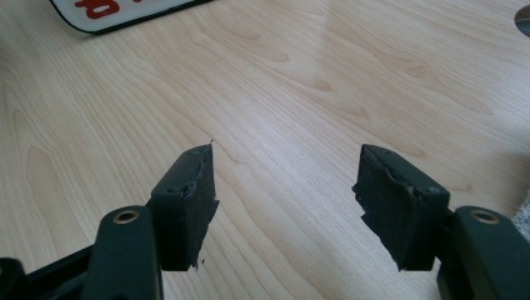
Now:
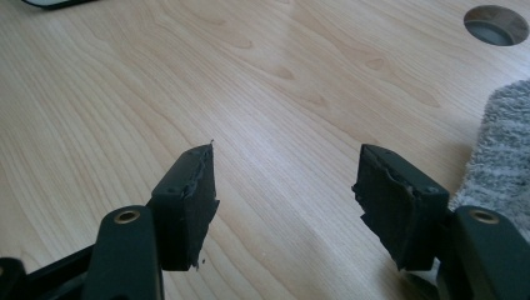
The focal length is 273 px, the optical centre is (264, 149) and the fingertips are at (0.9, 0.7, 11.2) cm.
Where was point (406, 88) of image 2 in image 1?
[453, 95]
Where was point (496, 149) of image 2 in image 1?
out of view
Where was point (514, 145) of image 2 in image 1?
out of view
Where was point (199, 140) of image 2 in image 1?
[238, 153]
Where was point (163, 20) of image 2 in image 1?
[200, 38]
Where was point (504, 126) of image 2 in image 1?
out of view
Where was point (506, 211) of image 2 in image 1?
out of view
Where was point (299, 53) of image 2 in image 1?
[336, 64]
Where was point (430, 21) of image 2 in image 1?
[475, 24]
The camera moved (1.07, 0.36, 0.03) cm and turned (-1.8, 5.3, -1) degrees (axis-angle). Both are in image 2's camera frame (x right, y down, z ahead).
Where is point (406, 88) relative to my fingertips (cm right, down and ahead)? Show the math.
In image 1: (453, 95)
Lens distortion: small
With the camera's turn undone = (453, 95) rotated by (1.8, -5.3, 1) degrees = (420, 92)
Parallax in x = 420 - 406 = 14 px
Pixels from centre = 420 - 264 = 156 px
Depth = (focal length · move right - pixels from centre · move ahead) / parallax = (273 · 1.07 - 156 · 0.03) / 14 = (292.11 - 4.68) / 14 = 287.43 / 14 = 20.5 cm
Right of the camera ≈ 10.8 cm
Down from the camera ≈ -4.7 cm
Offset = (right, down, depth) - fingertips = (10.8, -4.7, 20.5) - (0.9, 0.7, 11.2) = (9.9, -5.4, 9.3) cm
Between the fingers? no
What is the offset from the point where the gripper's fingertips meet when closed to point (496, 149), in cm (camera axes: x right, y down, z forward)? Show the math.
In image 1: out of view, so can't triangulate
Depth ≈ 14.7 cm
Right of the camera ≈ 12.7 cm
Down from the camera ≈ 0.0 cm
Offset = (right, down, depth) - fingertips = (12.7, 0.0, 14.7) - (0.9, 0.7, 11.2) = (11.8, -0.7, 3.5) cm
Between the fingers? no
